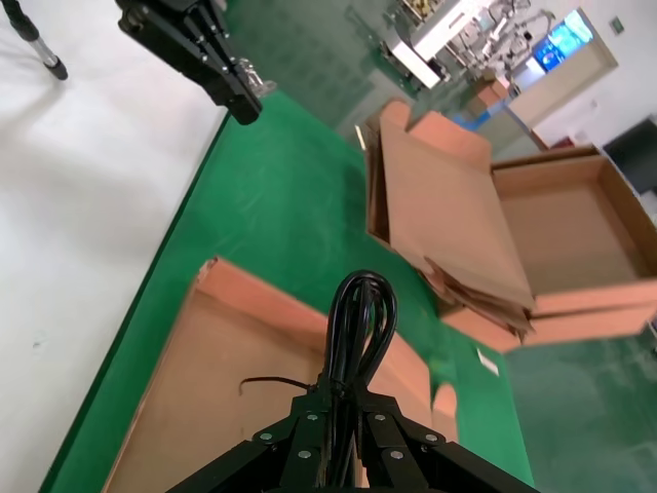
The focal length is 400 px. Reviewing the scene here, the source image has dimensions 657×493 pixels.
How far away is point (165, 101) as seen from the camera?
529 mm

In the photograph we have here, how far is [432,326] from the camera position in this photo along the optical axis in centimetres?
69.2

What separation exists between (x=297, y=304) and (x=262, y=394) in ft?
0.32

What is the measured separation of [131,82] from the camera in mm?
502

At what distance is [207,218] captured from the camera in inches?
18.41

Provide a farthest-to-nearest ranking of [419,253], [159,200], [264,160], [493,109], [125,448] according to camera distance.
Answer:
1. [493,109]
2. [264,160]
3. [419,253]
4. [159,200]
5. [125,448]

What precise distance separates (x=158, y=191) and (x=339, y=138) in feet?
1.44

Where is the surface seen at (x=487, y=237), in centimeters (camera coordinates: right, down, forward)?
(24.1, -1.6, 61.8)

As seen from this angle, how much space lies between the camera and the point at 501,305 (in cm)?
53.1

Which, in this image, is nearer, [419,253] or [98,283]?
[98,283]

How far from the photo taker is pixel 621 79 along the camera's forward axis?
4668mm

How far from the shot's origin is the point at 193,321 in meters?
0.38

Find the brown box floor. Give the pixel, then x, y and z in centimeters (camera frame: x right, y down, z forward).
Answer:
(226, 405), at (-9.7, 14.7, 37.3)

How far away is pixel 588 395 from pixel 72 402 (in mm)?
3550

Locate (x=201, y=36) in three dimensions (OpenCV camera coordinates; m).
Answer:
(-0.108, -0.177, 0.335)

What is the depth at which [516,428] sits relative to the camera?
0.73 metres

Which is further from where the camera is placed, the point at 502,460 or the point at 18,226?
the point at 502,460

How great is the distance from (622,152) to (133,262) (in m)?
6.28
